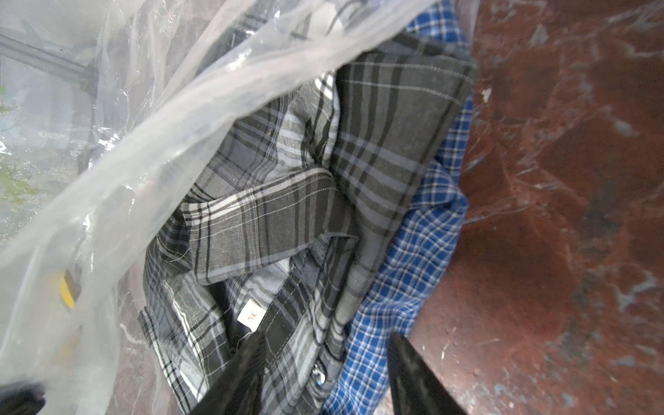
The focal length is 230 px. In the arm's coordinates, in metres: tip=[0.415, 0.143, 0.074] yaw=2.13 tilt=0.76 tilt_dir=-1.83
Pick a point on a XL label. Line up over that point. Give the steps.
XL label: pixel (252, 314)
Spot straight below the gripper: (367, 310)
Error right in the picture ≈ -0.088 m
Error up in the picture ≈ -0.018 m
Picture right, in the arm's axes = (cos(yaw), sin(yaw)) = (cos(2.13), sin(2.13)) = (-0.531, 0.848)
Picture up, in the arm's axes = (-sin(yaw), cos(yaw)) = (-0.848, -0.531)
Move = error right · picture right + error up · picture up = -0.088 · (-0.531, 0.848) + (-0.018) · (-0.848, -0.531) = (0.062, -0.065) m
New position = tip + move = (0.415, 0.143) + (0.062, -0.065) = (0.477, 0.078) m
Distance to move = √(0.062² + (-0.065)²) = 0.090 m
Already lined up (within 0.02 m)? 0.090 ≥ 0.02, so no
